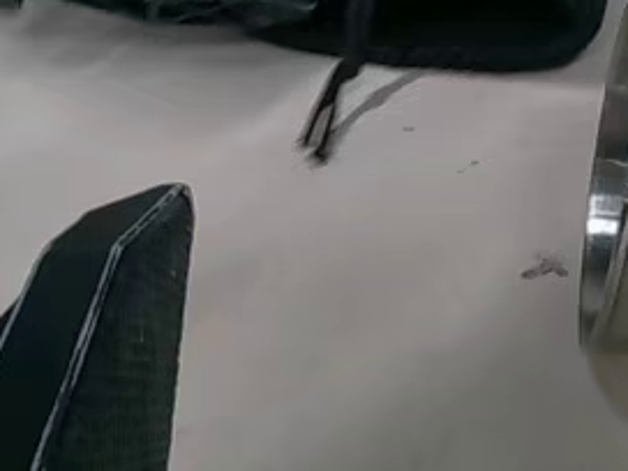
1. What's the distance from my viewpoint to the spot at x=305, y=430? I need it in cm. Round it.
15 cm
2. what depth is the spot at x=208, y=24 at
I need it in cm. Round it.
24 cm
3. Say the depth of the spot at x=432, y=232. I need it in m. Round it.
0.18 m
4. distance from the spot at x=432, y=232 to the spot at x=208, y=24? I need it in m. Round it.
0.10 m
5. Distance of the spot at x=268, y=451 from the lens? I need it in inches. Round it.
6 in
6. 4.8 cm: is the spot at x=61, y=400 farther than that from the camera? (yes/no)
Yes
